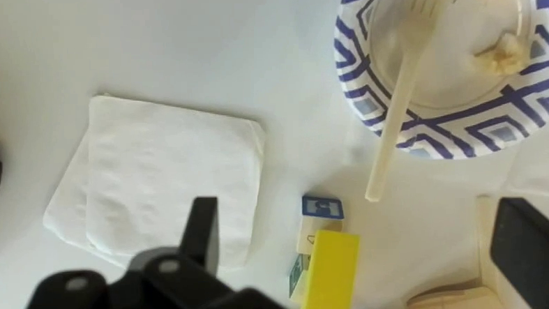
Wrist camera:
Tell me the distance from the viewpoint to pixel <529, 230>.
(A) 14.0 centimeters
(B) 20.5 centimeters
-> A
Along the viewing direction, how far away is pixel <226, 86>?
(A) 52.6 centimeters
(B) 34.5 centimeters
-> B
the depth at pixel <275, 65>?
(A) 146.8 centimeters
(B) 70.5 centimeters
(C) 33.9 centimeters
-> C
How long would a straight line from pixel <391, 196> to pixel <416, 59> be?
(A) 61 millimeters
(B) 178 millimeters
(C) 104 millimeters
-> C
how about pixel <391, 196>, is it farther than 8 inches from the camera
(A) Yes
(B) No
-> A
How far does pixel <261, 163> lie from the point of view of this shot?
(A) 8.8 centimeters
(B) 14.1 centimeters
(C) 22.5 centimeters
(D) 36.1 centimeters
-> D
